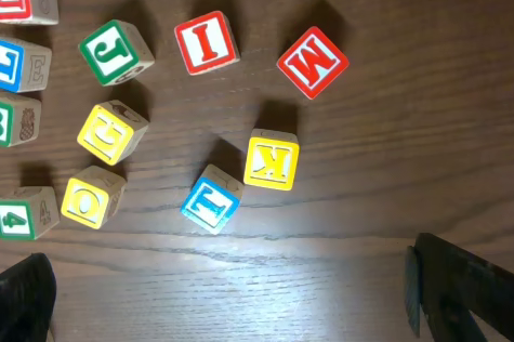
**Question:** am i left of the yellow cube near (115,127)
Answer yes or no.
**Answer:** No.

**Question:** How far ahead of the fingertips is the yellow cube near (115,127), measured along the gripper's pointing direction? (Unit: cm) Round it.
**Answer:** 14

